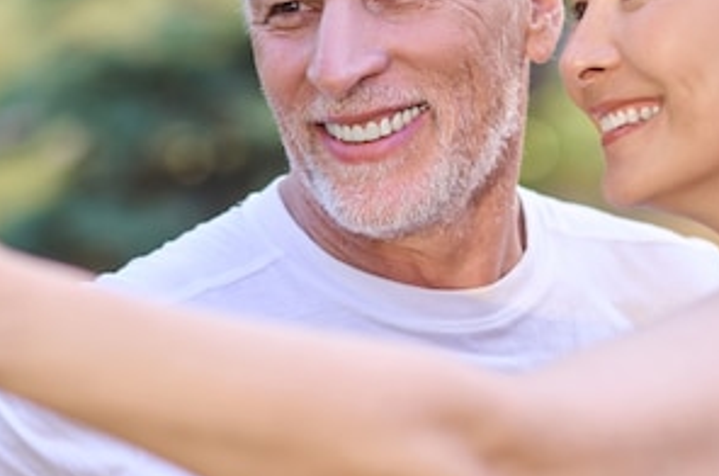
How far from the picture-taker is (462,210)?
269 centimetres

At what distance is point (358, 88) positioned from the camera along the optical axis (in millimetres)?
2603

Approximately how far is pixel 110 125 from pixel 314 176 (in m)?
3.67

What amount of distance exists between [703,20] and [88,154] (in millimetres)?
4265

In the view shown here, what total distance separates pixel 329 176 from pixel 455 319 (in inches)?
9.7

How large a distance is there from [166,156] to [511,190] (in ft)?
11.6

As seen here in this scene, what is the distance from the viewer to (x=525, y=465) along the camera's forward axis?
1.57 meters

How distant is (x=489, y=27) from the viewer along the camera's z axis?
2.74 meters

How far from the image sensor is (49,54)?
672cm

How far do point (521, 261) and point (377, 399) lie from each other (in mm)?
1255

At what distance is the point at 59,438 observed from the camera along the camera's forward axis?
2.38 metres

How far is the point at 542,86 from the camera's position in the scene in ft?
29.8

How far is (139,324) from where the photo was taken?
150 cm

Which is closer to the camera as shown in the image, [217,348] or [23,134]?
[217,348]

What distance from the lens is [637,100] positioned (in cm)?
225

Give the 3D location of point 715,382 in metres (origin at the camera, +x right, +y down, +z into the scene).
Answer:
(0.28, 0.12, 1.64)

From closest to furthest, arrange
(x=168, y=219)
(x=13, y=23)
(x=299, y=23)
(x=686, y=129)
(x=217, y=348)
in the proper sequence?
(x=217, y=348)
(x=686, y=129)
(x=299, y=23)
(x=168, y=219)
(x=13, y=23)

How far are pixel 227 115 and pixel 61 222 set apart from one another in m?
0.61

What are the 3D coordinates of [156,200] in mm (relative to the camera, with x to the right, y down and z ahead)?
(-616, -114, 6223)

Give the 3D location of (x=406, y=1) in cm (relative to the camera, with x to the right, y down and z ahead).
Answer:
(6, -31, 266)

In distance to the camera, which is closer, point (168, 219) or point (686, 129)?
point (686, 129)

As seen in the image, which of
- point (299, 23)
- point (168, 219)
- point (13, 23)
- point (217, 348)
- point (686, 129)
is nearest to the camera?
point (217, 348)

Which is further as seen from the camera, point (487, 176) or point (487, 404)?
point (487, 176)
